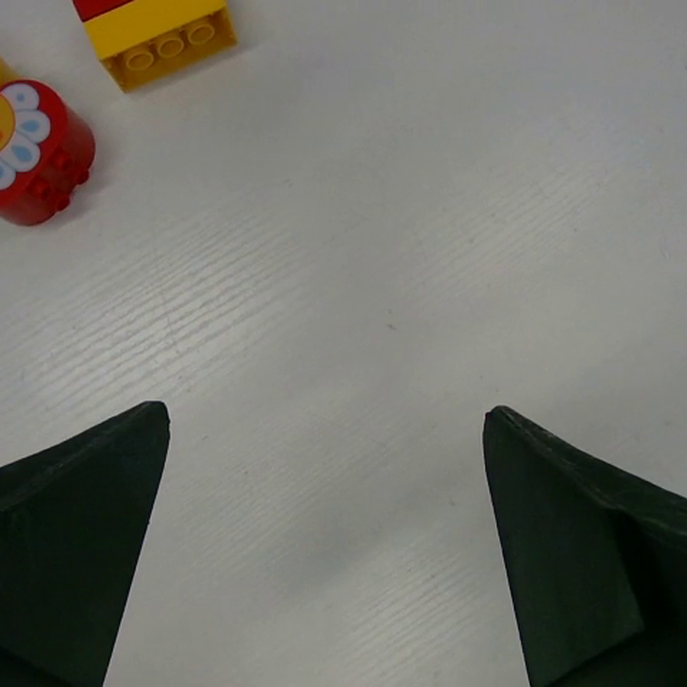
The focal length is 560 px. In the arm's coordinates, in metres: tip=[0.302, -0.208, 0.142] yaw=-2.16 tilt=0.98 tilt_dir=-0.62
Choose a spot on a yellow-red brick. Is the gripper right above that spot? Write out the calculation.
Yellow-red brick: pixel (162, 37)
Spot straight below the gripper: (319, 411)
Offset right in the image: about -0.075 m
Offset up in the image: about 0.175 m
Image right, in the arm's axes = (cos(yaw), sin(yaw)) = (cos(-2.16), sin(-2.16)) = (-0.556, -0.831)
Image up, in the arm's axes = (-sin(yaw), cos(yaw)) = (0.831, -0.556)
Move = offset right * image right + offset up * image up = -0.075 * (-0.556, -0.831) + 0.175 * (0.831, -0.556) = (0.187, -0.035) m
Target = tip + move = (0.302, -0.208) + (0.187, -0.035) = (0.489, -0.243) m
Distance to move = sqrt(0.187^2 + (-0.035)^2) = 0.190 m
Lined up (within 0.02 m)? 0.190 >= 0.02, so no
